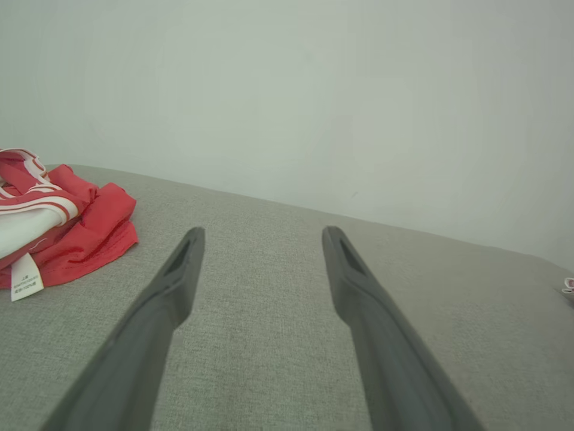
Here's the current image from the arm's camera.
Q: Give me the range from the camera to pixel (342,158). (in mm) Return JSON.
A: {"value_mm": 653}
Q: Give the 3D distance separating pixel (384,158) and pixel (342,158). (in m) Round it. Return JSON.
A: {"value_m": 0.09}
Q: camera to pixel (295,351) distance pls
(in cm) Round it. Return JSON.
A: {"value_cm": 23}
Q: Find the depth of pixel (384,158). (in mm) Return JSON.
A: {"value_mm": 663}
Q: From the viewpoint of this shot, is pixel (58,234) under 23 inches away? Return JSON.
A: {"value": true}
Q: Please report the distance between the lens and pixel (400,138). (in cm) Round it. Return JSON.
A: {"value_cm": 65}
